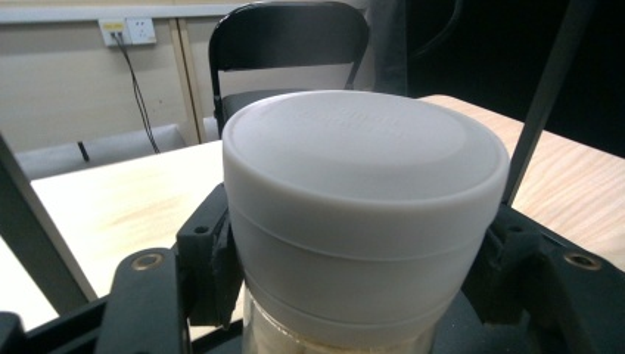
Q1. I need to know: is the spot at pixel 435,250 nearer the camera than the spot at pixel 437,71 is? True or false?
A1. True

Q2. What is the distance between the white lid at 364,177 and the spot at pixel 435,250, measured point to point? Report lengths in centimetres. Number only.
A2. 1.9

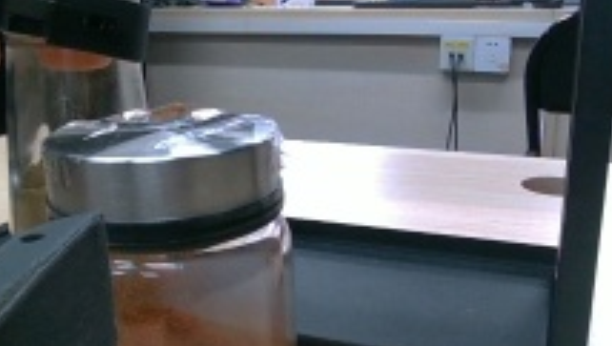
Q3. I need to know: is the spot at pixel 487,90 nearer the camera than the rack post at 587,144 is? True or false?
A3. False

Q4. What is the distance between the spot at pixel 487,90 and the rack post at 587,144, measured point to point? Report lengths in centimetres. Number only.
A4. 153.5

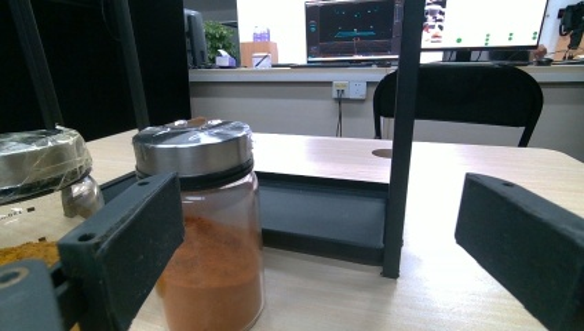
Q5. I need to know: is the spot at pixel 510,271 nearer the camera than the orange jar at 207,228 is? True or false?
A5. True

Q6. What is the distance between the orange jar at 207,228 and the spot at pixel 553,282, measured point to point? Report lengths in centimetres. Number only.
A6. 13.8

